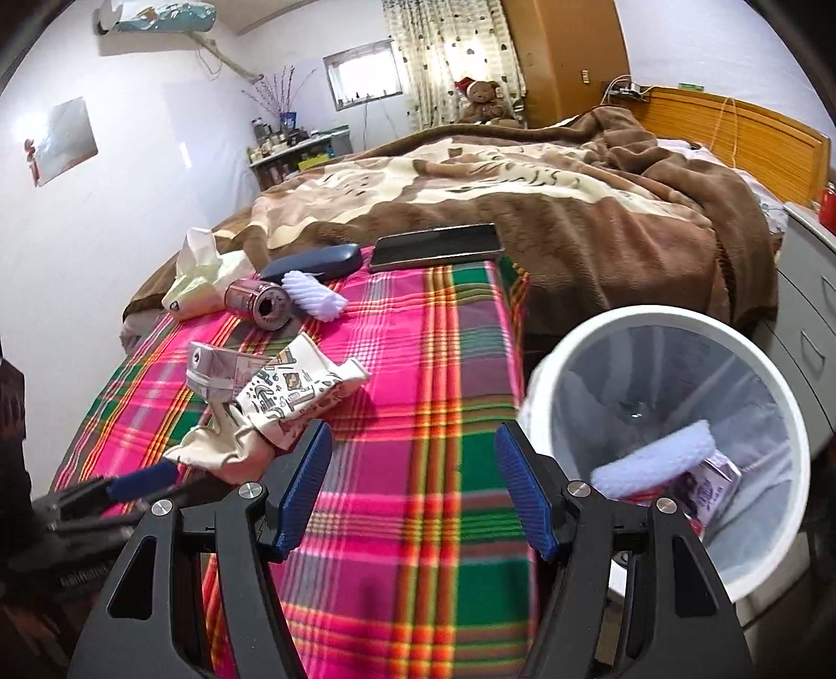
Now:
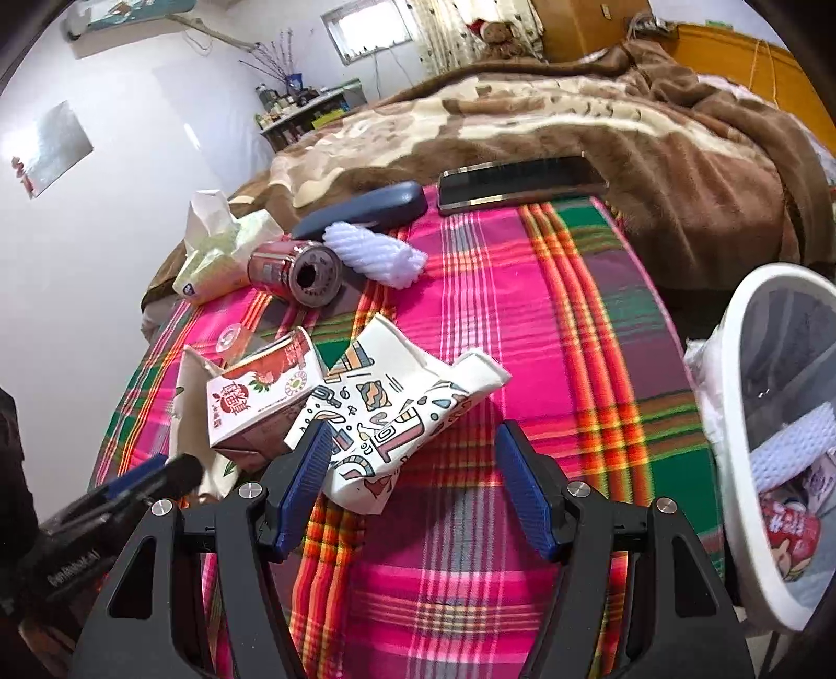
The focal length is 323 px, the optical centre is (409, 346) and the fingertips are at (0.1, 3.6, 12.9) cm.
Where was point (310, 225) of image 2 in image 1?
[275, 269]
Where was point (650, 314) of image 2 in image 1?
[493, 344]
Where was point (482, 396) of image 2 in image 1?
[353, 384]
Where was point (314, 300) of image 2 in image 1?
[269, 325]
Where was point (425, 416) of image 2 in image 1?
[317, 389]
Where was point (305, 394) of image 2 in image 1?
[252, 375]
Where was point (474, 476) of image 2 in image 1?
[345, 435]
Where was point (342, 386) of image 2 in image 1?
[274, 373]
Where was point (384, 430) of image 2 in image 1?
[290, 398]
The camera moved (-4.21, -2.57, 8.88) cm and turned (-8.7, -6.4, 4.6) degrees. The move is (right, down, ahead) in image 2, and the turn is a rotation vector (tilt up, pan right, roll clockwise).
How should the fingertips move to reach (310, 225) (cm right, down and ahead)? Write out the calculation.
Match in image 1: (275, 269)
Lens distortion: small
Without the rotation = (275, 269) rotated by (8.7, 6.4, -4.6) degrees = (303, 229)
Disparity in x = 303 − 310 = -7 px, too small to triangulate
Depth ≈ 29.9 cm
Right of the camera ≈ -10.0 cm
Down from the camera ≈ -12.2 cm
From the fingertips = (right, down, depth) − fingertips = (-10.0, -12.2, 29.9) − (0.1, 3.6, 12.9) = (-10.1, -15.8, 17.0) cm
Between the fingers? no
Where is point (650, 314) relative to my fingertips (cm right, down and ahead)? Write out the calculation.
Match in image 1: (493, 344)
Lens distortion: too large to triangulate
Depth ≈ 13.8 cm
Right of the camera ≈ 13.1 cm
Down from the camera ≈ -1.8 cm
From the fingertips = (right, down, depth) − fingertips = (13.1, -1.8, 13.8) − (0.1, 3.6, 12.9) = (13.0, -5.4, 0.9) cm
Between the fingers? no
